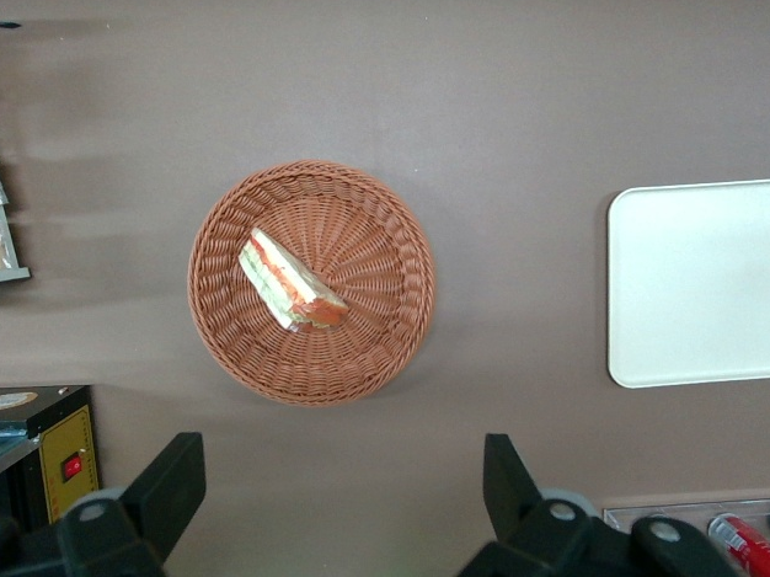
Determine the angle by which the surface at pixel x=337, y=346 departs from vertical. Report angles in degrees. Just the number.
83
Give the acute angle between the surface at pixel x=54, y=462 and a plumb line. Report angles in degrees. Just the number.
1
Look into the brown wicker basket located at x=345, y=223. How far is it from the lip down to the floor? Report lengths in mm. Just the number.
44
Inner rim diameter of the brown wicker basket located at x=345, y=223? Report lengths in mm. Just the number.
275
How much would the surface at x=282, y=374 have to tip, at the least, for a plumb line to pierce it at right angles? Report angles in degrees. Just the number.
51
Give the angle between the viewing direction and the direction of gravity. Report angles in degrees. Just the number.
8
